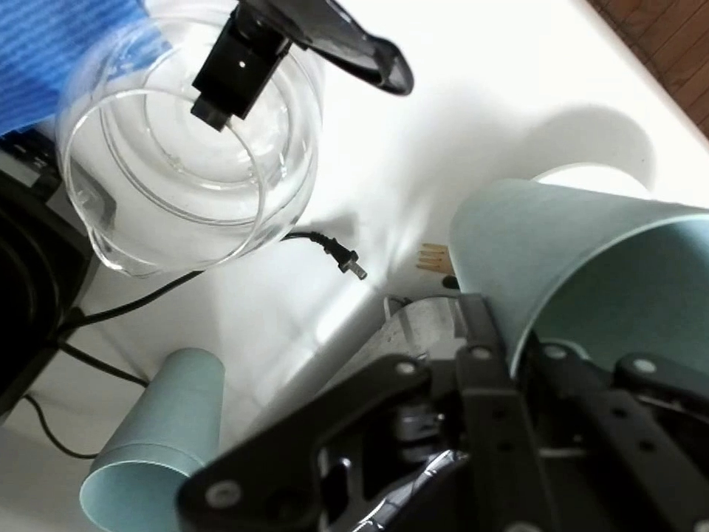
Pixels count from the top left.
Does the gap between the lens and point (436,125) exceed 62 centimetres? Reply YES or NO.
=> NO
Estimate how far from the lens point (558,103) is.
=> 40.0 centimetres
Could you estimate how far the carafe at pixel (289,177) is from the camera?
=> 42.3 centimetres
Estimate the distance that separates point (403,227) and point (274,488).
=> 37.1 centimetres
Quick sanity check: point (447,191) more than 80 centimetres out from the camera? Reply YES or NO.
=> NO
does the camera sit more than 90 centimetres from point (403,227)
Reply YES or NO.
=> NO
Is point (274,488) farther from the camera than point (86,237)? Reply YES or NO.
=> NO
